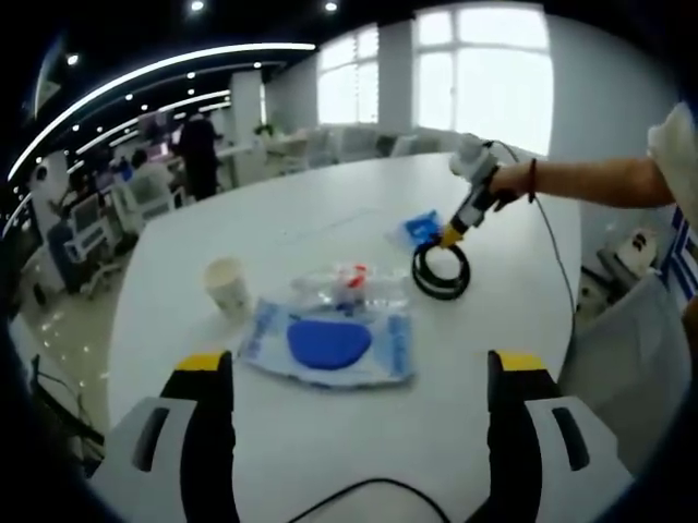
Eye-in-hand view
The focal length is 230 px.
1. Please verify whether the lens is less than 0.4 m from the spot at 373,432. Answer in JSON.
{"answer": true}
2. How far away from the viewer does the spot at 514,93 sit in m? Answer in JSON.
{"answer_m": 1.46}
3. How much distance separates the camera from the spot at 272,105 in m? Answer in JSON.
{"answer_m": 5.03}
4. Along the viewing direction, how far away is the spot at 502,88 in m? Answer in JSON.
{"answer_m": 1.54}
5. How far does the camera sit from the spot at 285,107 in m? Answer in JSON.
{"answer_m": 4.66}
